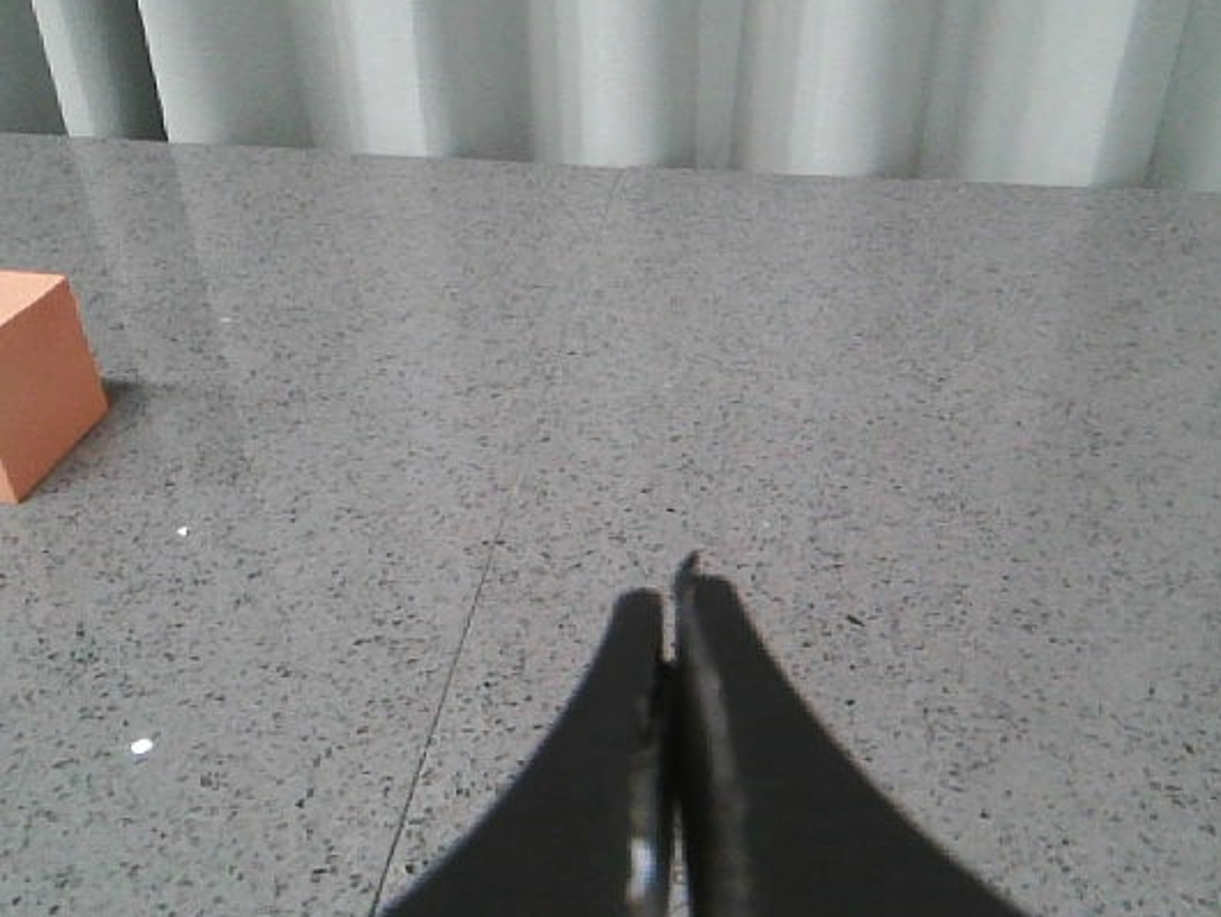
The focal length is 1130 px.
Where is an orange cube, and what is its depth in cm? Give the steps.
Position in the image: (14, 395)
Endpoints: (17, 273), (17, 501)
Apparent size = 501 - 273 = 228 px
Actual size: about 8.3 cm
Depth = focal length * actual size / apparent size = 1130 * 8.3 / 228 = 41.1 cm
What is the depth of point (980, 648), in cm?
35.5
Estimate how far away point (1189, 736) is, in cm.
32.8
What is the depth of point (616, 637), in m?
0.100
